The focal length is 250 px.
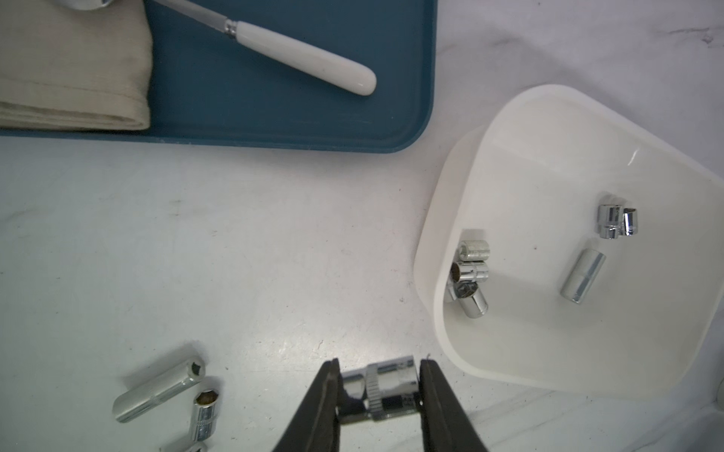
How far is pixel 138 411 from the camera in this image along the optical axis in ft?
0.523

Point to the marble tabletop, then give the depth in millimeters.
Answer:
[235, 254], 170 millimeters

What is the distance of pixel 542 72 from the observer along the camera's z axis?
0.667 ft

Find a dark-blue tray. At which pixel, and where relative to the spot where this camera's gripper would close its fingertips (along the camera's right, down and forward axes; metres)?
[274, 117], offset (-0.061, -0.115, 0.066)

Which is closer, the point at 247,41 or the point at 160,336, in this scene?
the point at 247,41

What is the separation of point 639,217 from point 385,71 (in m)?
0.269

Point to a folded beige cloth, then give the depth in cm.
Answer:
[74, 78], 12.1 cm

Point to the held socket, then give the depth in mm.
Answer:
[382,391], 78 mm

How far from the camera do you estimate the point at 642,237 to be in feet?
0.794

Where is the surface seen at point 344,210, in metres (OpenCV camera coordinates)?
(-0.019, -0.010, 0.183)

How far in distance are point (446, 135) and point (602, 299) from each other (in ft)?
0.743

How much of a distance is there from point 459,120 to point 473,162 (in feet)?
0.249

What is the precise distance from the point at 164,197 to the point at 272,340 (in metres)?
0.113

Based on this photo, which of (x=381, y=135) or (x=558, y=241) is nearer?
(x=381, y=135)

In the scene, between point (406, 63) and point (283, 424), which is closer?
point (406, 63)

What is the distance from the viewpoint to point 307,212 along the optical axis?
0.177m

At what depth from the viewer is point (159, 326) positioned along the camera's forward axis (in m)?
0.166

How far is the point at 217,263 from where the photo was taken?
168mm

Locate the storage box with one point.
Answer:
(433, 242)

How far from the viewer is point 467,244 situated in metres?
0.204

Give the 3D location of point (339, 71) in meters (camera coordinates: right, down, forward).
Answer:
(-0.019, -0.088, 0.155)

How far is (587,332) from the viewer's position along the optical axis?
0.247m

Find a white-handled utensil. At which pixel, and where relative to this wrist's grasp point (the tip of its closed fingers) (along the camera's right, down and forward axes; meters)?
(313,62), offset (-0.034, -0.141, 0.055)
